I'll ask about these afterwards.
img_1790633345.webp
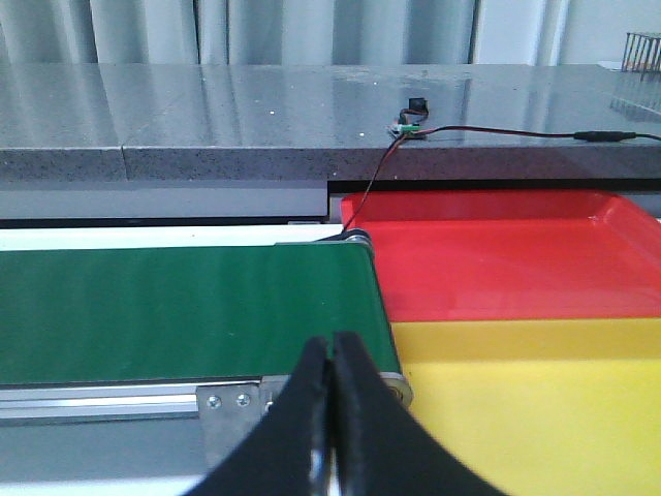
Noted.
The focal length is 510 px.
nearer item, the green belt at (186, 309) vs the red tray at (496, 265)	green belt
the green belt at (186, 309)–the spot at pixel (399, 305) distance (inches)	7.9
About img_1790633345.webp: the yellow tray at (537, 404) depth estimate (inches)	13.5
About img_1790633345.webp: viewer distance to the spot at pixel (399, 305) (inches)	17.8
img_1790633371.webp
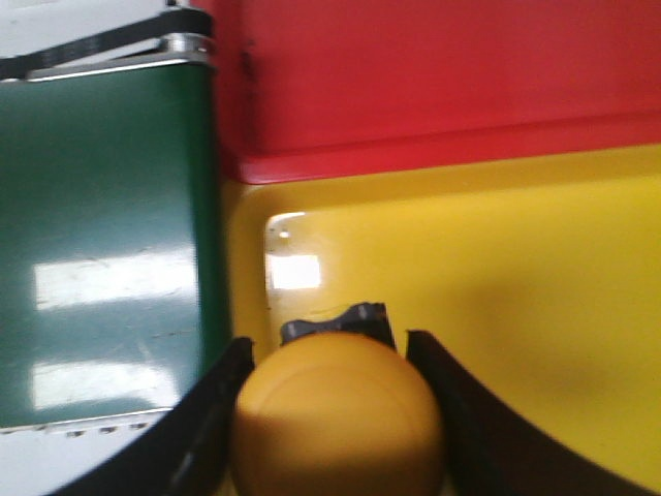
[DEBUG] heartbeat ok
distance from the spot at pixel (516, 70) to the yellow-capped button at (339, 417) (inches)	10.4
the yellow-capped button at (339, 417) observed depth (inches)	3.2
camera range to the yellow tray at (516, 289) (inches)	11.1
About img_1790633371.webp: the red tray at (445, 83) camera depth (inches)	11.5
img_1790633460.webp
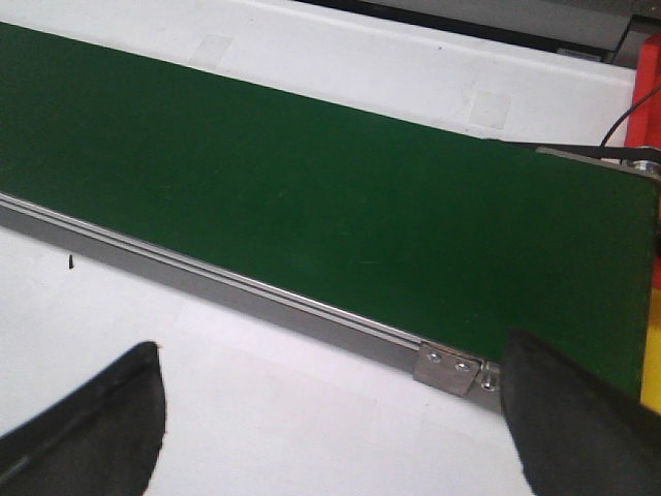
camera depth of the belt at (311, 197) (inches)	13.0
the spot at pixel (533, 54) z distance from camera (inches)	18.8
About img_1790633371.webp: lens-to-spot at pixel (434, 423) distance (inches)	3.3
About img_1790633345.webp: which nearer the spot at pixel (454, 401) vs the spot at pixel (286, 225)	spot at pixel (454, 401)
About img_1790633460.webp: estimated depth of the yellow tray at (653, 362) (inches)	13.0
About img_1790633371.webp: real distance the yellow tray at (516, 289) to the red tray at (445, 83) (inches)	4.8
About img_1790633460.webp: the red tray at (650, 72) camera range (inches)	16.4
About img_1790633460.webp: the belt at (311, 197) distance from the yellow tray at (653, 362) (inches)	9.6
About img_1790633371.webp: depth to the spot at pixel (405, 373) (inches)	3.4
